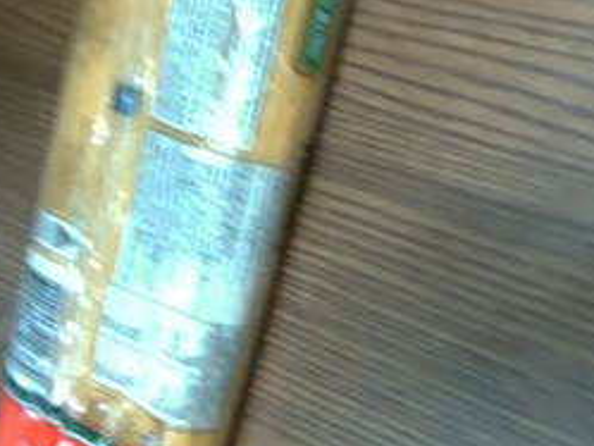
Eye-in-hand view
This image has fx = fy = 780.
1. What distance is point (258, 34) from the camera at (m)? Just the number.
0.206
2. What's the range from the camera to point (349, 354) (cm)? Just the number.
23.3
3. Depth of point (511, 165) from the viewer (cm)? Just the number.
20.4
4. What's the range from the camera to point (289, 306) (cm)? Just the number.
24.2
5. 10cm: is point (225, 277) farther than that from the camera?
yes
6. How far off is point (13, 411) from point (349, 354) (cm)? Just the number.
11.7
